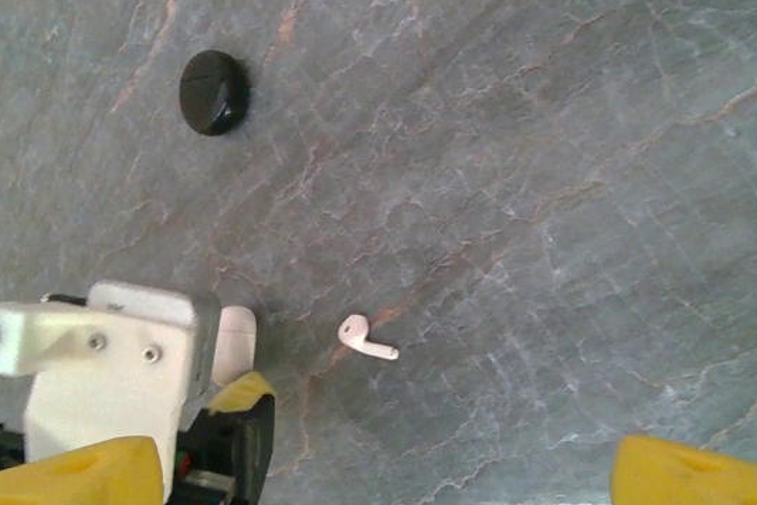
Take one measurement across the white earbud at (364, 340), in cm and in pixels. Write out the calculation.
Physical size ≈ 2.6 cm
Edge pixels: (345, 321), (381, 357)
Apparent size = √((381 − 345)² + (357 − 321)²) = 51 px
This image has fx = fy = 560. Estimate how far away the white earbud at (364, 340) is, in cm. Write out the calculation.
Distance = focal length × physical size / apparent size = 560 × 2.6 / 51 = 28.5 cm
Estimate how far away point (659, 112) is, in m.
0.20
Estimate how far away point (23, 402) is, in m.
0.53
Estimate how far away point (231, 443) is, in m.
0.22
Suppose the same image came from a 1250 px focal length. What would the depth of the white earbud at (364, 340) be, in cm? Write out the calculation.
Distance = focal length × physical size / apparent size = 1250 × 2.6 / 51 = 63.7 cm
